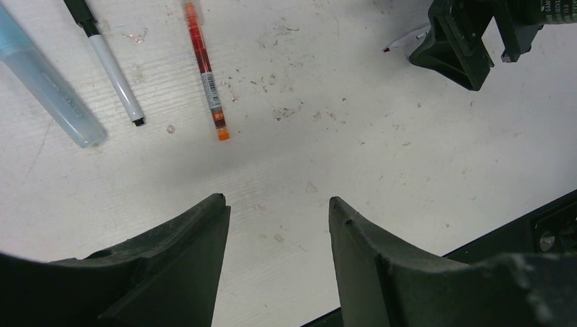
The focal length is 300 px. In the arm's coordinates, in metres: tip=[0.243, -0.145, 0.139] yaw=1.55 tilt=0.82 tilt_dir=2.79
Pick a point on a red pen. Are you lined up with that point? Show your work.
Red pen: pixel (215, 105)
Spot straight below the gripper: (236, 168)
Offset right in the picture ~ -0.018 m
Offset up in the picture ~ 0.056 m
Picture right, in the arm's axes = (cos(yaw), sin(yaw)) = (cos(1.55), sin(1.55)) = (0.021, 1.000)
Picture up, in the arm's axes = (-sin(yaw), cos(yaw)) = (-1.000, 0.021)
Move = offset right * picture right + offset up * picture up = -0.018 * (0.021, 1.000) + 0.056 * (-1.000, 0.021) = (-0.056, -0.017) m
Target = tip + move = (0.243, -0.145) + (-0.056, -0.017) = (0.187, -0.162) m
Length of the move = sqrt((-0.056)**2 + (-0.017)**2) = 0.059 m
Lined up (within 0.02 m)? 0.059 >= 0.02, so no
